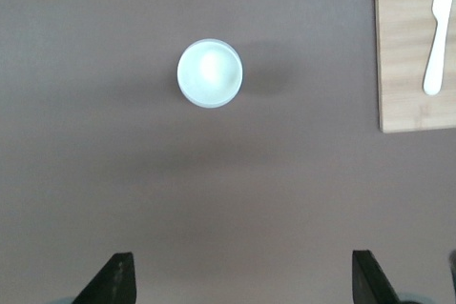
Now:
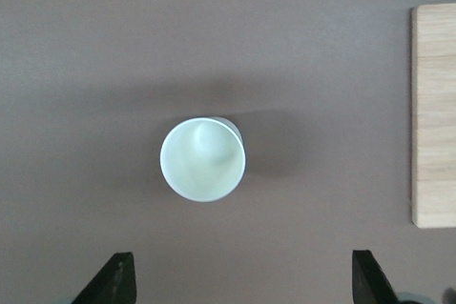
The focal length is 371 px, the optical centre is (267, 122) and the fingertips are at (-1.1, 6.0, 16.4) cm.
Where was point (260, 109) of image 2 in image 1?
[254, 40]
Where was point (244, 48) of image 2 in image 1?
out of view
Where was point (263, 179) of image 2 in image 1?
[258, 97]
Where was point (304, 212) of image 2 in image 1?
[292, 123]
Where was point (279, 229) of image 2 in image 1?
[272, 137]
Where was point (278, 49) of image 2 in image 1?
out of view
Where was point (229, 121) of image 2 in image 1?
[229, 49]
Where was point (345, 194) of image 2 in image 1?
[325, 108]
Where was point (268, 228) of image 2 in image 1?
[263, 136]
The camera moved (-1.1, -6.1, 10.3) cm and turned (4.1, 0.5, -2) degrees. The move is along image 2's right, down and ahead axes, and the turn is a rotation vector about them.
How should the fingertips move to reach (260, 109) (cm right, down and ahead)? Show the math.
Same point in image 1: (254, 40)
Lens distortion: small
Without the rotation = (254, 40) rotated by (-4.1, -0.5, 2) degrees = (253, 67)
Parallax in y = 67 - 109 = -42 px
Pixels from centre = 67 - 122 = -55 px
Depth = (focal length * move down - pixels from centre * move ahead) / parallax = (371 * (-6.1) - (-55) * 10.3) / (-42) = (-2263.1 - (-566.5)) / (-42) = -1696.6 / (-42) = 40.4 cm
Right of the camera = (x - centre x) * depth / focal length = (260 - 267) * 40.4 / 371 = -0.8 cm
Down from the camera = (y - centre y) * depth / focal length = (109 - 122) * 40.4 / 371 = -1.4 cm
Offset = (right, down, depth) - fingertips = (-0.8, -1.4, 40.4) - (-1.1, 6.0, 16.4) = (0.3, -7.4, 24.0) cm
Is that point where the fingertips would close? no
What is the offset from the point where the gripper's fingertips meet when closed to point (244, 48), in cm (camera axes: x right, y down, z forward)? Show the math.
Same point in image 1: out of view, so can't triangulate
Depth: about 39.0 cm
Right of the camera = (x - centre x) * depth / focal length = (244 - 267) * 39.0 / 371 = -2.4 cm
Down from the camera = (y - centre y) * depth / focal length = (48 - 122) * 39.0 / 371 = -7.8 cm
Offset = (right, down, depth) - fingertips = (-2.4, -7.8, 39.0) - (-1.1, 6.0, 16.4) = (-1.3, -13.8, 22.6) cm
Is that point where the fingertips would close? no
